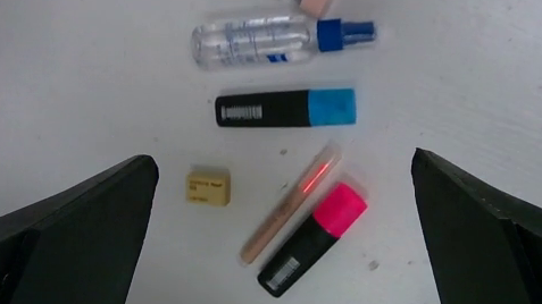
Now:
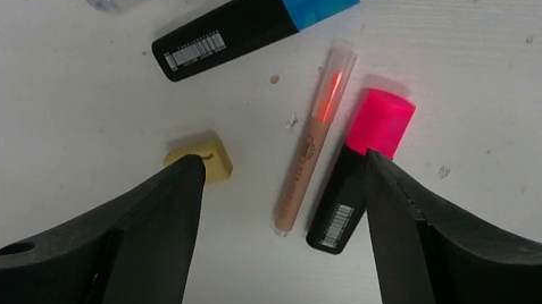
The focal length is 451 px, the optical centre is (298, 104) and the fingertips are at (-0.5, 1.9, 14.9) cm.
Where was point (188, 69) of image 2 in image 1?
[231, 122]
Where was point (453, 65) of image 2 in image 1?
[403, 189]
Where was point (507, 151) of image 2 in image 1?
[421, 268]
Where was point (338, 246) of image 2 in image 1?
[278, 290]
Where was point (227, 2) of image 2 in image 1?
[274, 91]
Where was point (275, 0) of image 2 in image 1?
[304, 102]
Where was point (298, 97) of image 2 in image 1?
[294, 169]
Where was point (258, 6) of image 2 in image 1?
[292, 101]
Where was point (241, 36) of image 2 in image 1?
[274, 115]
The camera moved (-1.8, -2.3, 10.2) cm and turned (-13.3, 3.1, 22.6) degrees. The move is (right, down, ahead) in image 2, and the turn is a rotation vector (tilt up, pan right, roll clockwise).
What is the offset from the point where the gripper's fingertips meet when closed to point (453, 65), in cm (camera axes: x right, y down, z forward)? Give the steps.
Same point in image 1: (403, 189)
Lens distortion: small
With the camera's turn undone = (403, 189) rotated by (13.3, -3.1, -22.6) degrees = (381, 44)
Shift in x = 381 - 453 = -72 px
Pixels from centre = 381 - 298 = 83 px
Depth = (focal length × move right - pixels from centre × move ahead) / shift = (451 × (-1.8) - 83 × 10.2) / (-72) = (-811.8 - 846.6) / (-72) = -1658.4 / (-72) = 23.0 cm
Right of the camera = (x - centre x) × depth / focal length = (453 - 298) × 23.0 / 451 = 7.9 cm
Down from the camera = (y - centre y) × depth / focal length = (65 - 104) × 23.0 / 451 = -2.0 cm
Offset = (right, down, depth) - fingertips = (7.9, -2.0, 23.0) - (-0.5, 1.9, 14.9) = (8.4, -3.9, 8.1) cm
Between the fingers? no
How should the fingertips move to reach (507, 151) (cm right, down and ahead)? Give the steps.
Same point in image 1: (421, 268)
Lens distortion: small
With the camera's turn undone = (421, 268) rotated by (13.3, -3.1, -22.6) degrees = (422, 107)
Shift in x = 422 - 507 = -85 px
Pixels from centre = 422 - 298 = 124 px
Depth = (focal length × move right - pixels from centre × move ahead) / shift = (451 × (-1.8) - 124 × 10.2) / (-85) = (-811.8 - 1264.8) / (-85) = -2076.6 / (-85) = 24.4 cm
Right of the camera = (x - centre x) × depth / focal length = (507 - 298) × 24.4 / 451 = 11.3 cm
Down from the camera = (y - centre y) × depth / focal length = (151 - 104) × 24.4 / 451 = 2.5 cm
Offset = (right, down, depth) - fingertips = (11.3, 2.5, 24.4) - (-0.5, 1.9, 14.9) = (11.8, 0.6, 9.5) cm
Between the fingers? no
